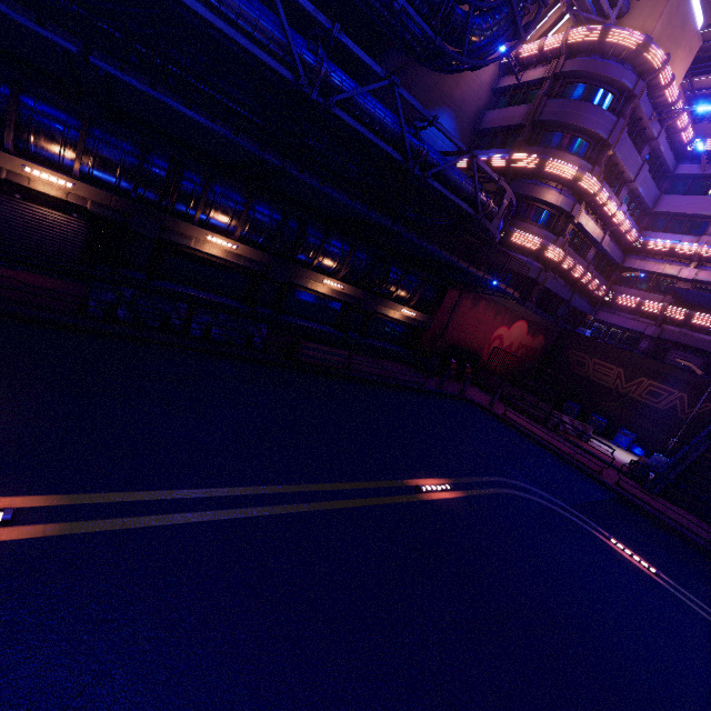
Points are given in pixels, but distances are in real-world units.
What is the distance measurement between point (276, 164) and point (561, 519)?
40.0 ft

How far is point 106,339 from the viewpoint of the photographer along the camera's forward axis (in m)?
9.09

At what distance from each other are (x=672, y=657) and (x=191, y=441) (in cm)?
924

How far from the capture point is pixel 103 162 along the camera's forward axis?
11008mm

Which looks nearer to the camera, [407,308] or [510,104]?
[407,308]

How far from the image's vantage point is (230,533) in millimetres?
4945

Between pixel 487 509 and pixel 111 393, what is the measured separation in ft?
28.2

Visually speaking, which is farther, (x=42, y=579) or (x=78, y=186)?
(x=78, y=186)

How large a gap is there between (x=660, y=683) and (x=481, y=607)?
296cm

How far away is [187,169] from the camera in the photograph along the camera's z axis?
1244cm

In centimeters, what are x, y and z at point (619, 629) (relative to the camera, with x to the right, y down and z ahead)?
(466, 484, 628)

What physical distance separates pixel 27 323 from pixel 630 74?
32.4 m

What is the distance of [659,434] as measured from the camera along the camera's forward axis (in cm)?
2272

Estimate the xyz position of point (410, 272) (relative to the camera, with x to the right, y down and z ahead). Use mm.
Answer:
(3024, -4551, 19547)

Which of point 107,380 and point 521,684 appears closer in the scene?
point 521,684

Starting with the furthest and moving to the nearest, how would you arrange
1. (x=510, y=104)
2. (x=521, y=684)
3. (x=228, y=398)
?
(x=510, y=104) → (x=228, y=398) → (x=521, y=684)

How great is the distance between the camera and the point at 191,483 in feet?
18.2

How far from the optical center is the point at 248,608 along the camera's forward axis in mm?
4070

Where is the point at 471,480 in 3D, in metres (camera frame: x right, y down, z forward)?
(3.18, 3.42, 9.73)

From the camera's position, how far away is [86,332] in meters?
9.00

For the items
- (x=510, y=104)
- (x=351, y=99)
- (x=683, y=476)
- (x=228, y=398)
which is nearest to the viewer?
(x=228, y=398)

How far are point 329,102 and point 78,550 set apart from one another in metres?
13.5

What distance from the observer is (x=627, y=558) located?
900cm
